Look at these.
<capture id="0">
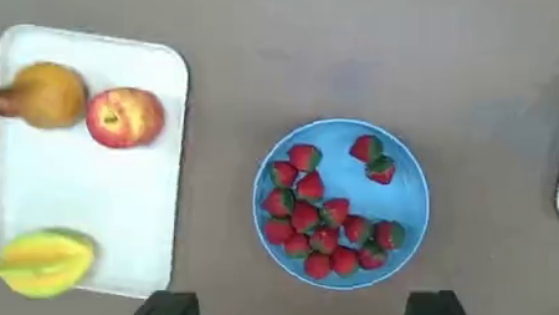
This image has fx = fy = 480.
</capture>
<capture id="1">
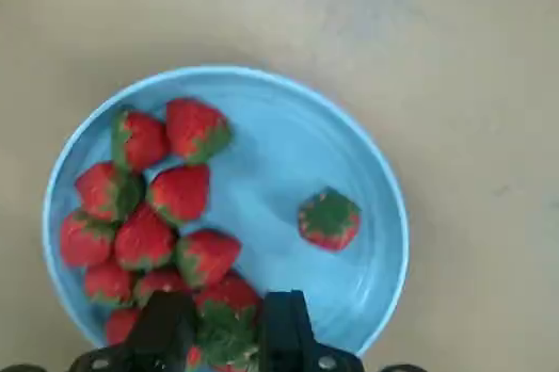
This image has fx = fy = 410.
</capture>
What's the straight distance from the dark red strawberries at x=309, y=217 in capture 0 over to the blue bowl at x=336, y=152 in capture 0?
80 mm
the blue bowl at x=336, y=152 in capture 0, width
198 mm
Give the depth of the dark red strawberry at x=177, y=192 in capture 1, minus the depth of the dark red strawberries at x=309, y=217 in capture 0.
-329 mm
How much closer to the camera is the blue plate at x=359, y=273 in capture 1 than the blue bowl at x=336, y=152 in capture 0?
311 mm
